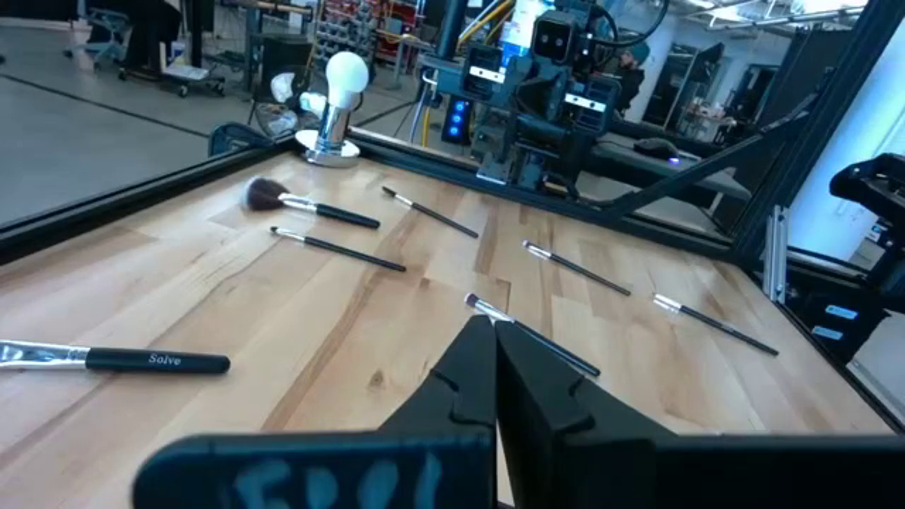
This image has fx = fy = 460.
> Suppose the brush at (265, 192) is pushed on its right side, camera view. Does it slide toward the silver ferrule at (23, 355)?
Yes.
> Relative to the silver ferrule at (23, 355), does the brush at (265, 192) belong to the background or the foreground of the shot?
The background.
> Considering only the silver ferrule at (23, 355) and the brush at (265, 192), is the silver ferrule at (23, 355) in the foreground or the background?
The foreground.
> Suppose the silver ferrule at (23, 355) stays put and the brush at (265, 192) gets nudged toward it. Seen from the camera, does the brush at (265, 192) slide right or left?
Left.
